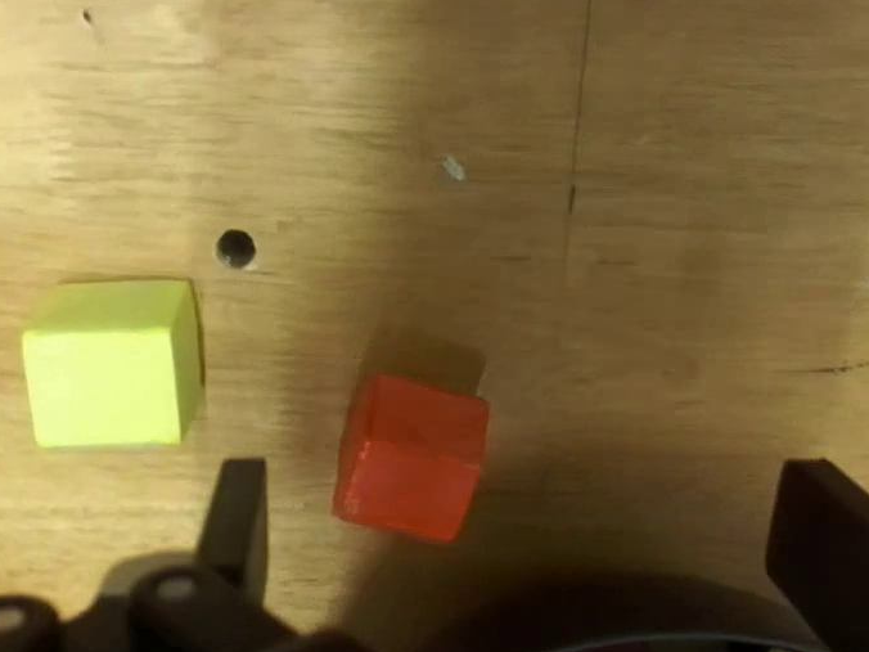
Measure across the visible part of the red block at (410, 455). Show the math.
Actual size ≈ 3.5 cm
Edges: (393, 532), (427, 386)
Size in the image = √((427 − 393)² + (532 − 386)²) = 150 px
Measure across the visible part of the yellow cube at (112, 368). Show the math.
Actual size ≈ 4.0 cm
Edges: (109, 281), (116, 446)
Size in the image = √((116 − 109)² + (446 − 281)²) = 165 px
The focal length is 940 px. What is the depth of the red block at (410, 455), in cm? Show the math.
Depth = focal length × actual size ÷ size in the image = 940 × 3.5 ÷ 150 = 21.9 cm
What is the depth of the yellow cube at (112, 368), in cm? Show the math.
Depth = focal length × actual size ÷ size in the image = 940 × 4.0 ÷ 165 = 22.8 cm
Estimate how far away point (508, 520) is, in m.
0.252
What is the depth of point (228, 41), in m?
0.213
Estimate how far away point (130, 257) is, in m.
0.230
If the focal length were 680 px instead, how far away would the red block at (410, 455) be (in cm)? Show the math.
Depth = focal length × actual size ÷ size in the image = 680 × 3.5 ÷ 150 = 15.9 cm
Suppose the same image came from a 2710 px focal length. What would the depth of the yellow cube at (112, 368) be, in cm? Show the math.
Depth = focal length × actual size ÷ size in the image = 2710 × 4.0 ÷ 165 = 65.7 cm
